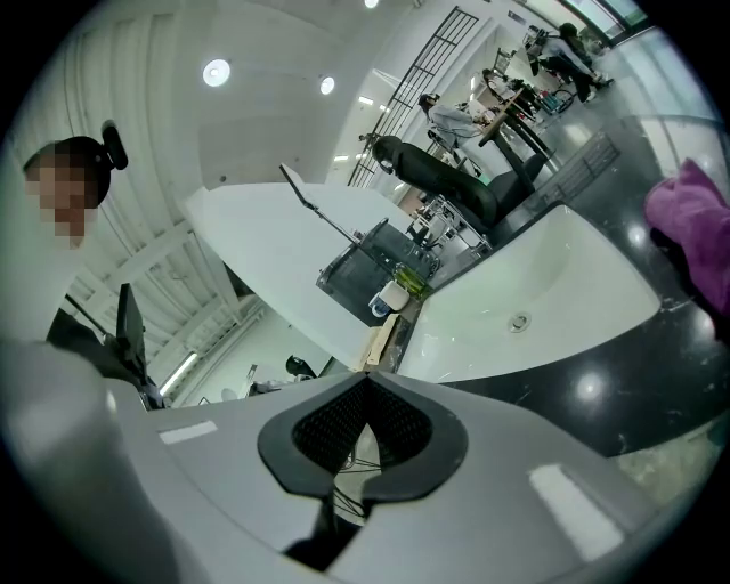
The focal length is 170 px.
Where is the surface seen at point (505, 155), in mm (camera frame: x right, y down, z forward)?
(646, -623, 554)

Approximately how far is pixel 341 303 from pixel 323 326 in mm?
331

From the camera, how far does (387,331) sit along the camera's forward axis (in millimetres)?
553

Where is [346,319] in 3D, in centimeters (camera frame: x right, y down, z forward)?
(-14.7, 21.5, 121.0)

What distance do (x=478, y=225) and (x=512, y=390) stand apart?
95.3 cm

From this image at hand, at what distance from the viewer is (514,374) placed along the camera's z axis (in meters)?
0.14

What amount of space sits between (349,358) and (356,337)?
0.504ft

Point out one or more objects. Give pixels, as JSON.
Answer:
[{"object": "cloth", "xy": [690, 224]}]

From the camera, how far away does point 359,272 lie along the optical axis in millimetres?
1503

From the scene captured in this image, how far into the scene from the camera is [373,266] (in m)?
1.56

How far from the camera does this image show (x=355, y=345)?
3.757ft

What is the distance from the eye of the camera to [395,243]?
209.8cm

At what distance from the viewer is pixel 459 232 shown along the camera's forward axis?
0.41 m

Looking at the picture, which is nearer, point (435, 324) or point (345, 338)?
point (435, 324)

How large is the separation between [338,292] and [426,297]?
0.98 metres

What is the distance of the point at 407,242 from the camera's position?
2.21m

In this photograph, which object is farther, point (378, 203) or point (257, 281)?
point (378, 203)

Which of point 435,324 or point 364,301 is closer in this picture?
point 435,324
